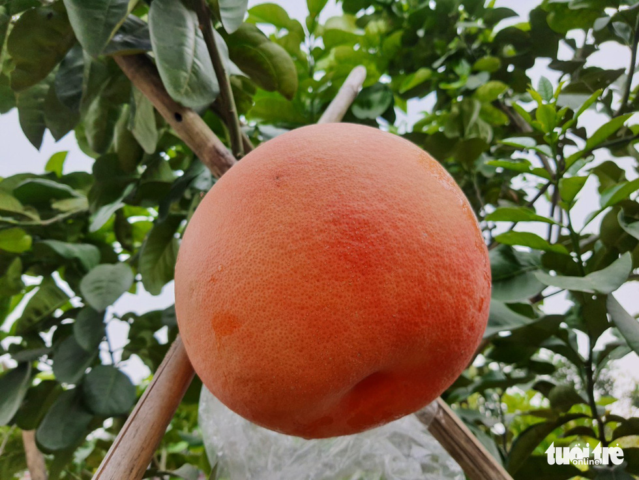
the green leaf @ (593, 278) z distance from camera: 70cm
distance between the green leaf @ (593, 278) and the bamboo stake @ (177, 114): 45cm
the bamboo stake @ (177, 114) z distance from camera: 75cm
